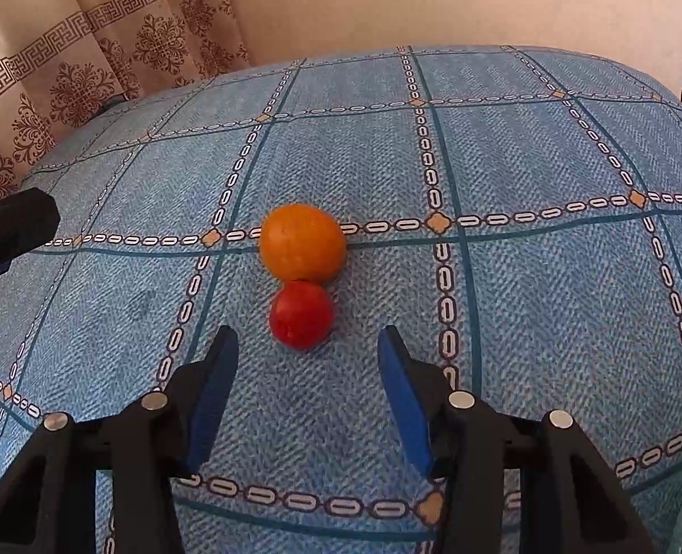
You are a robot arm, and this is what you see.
Q1. Which sits closer to the camera, the surface at (x=468, y=233) or the blue checked bedspread at (x=563, y=301), in this frame?
A1. the blue checked bedspread at (x=563, y=301)

Q2. Which sits closer to the camera, the surface at (x=529, y=196) or the surface at (x=530, y=281), in this frame?
A2. the surface at (x=530, y=281)

Q3. Let me check the distance from the surface at (x=529, y=196) to the blue checked bedspread at (x=563, y=301).
A3. about 66 mm

Q4. What's the range from the camera to the surface at (x=140, y=308)?
A4. about 170 mm

